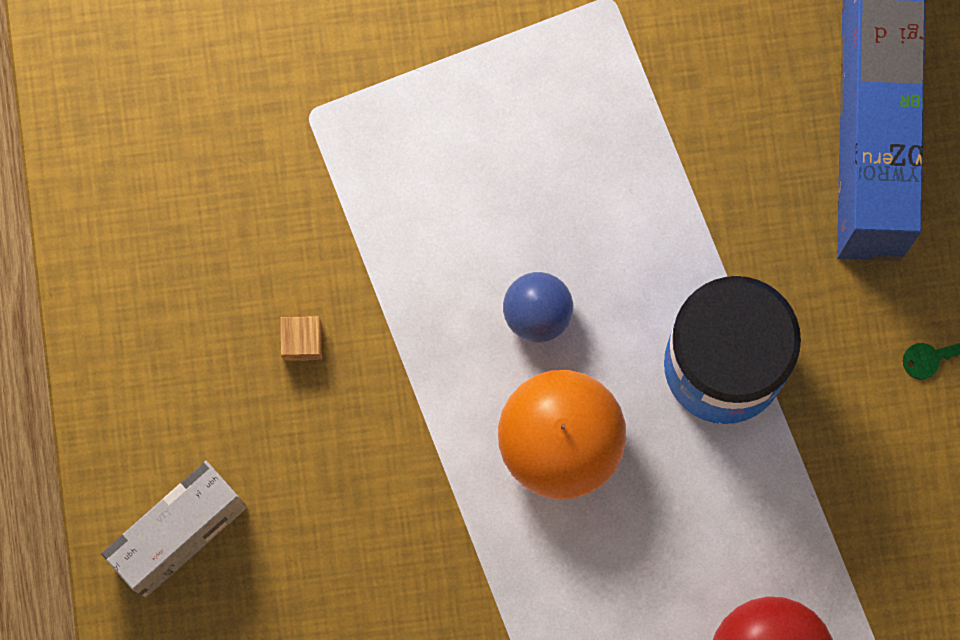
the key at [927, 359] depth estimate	1.90 metres
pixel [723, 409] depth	1.83 metres
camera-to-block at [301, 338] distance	1.89 metres
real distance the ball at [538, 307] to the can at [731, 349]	0.13 metres
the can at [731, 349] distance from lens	1.80 metres
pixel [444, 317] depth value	1.91 metres
